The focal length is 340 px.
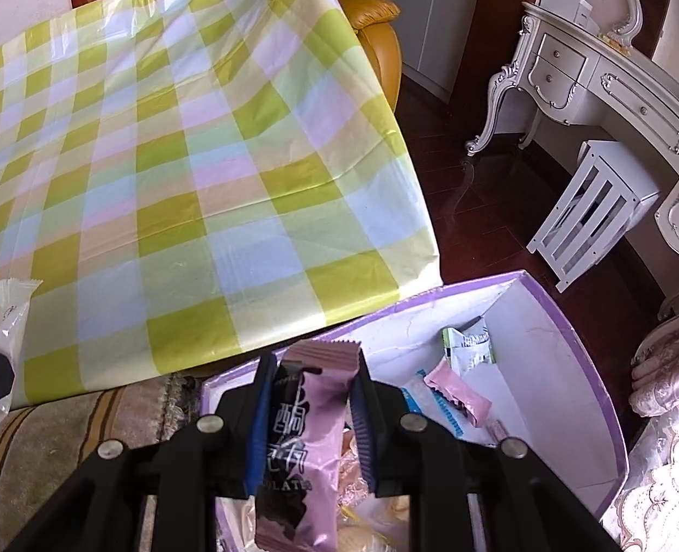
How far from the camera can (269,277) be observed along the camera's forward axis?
0.734ft

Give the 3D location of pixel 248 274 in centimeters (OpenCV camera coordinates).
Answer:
(-6.2, -0.1, 22.3)

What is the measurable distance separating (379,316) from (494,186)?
1.333m

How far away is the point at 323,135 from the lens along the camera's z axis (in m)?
0.283

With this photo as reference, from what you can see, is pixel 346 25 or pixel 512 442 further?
pixel 346 25

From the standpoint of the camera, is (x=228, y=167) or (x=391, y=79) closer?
(x=228, y=167)

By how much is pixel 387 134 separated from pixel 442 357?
23.6 cm

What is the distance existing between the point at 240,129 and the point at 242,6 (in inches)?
9.79

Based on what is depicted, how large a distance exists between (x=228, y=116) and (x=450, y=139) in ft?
4.767

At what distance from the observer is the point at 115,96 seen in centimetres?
34.8

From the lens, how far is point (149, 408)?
17.5 cm

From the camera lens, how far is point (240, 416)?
0.081 meters

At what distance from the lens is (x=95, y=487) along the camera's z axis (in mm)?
46

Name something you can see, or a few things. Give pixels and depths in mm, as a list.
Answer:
- pink wrapper (304, 458): 83 mm
- purple-rimmed white box (587, 368): 241 mm

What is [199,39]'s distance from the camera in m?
0.373

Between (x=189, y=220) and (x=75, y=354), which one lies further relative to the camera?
(x=189, y=220)

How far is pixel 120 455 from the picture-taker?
0.058 meters

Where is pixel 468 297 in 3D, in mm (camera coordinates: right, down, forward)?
(118, 19, 290)
